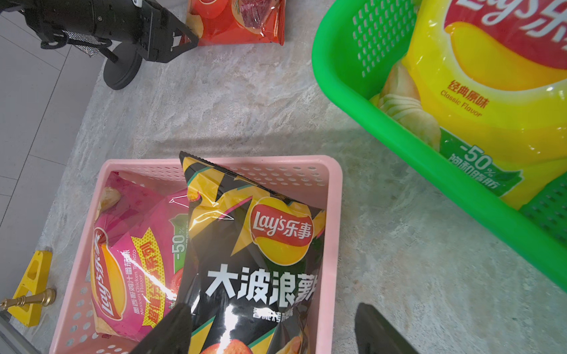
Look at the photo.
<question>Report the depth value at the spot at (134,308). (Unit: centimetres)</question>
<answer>About 21.5cm from the camera.</answer>
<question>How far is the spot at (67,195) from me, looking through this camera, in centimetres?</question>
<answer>That's 49.7cm.</answer>
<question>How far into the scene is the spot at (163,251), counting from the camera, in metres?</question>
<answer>That's 0.208m.</answer>
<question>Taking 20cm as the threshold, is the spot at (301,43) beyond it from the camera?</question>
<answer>yes</answer>
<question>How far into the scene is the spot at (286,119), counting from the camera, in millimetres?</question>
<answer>Estimated at 323mm.</answer>
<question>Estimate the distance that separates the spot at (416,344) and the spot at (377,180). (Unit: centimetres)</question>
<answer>Approximately 15.1cm.</answer>
